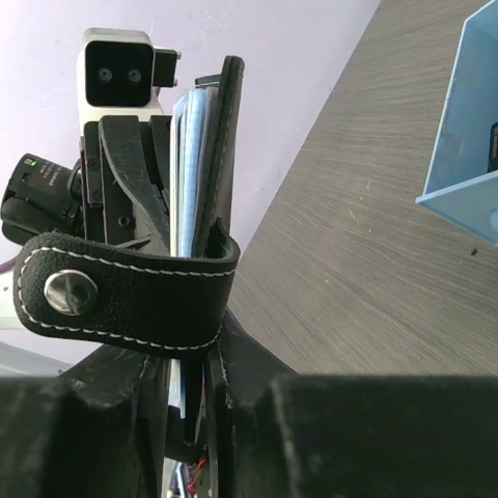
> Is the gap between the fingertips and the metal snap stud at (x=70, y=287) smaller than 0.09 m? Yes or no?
Yes.
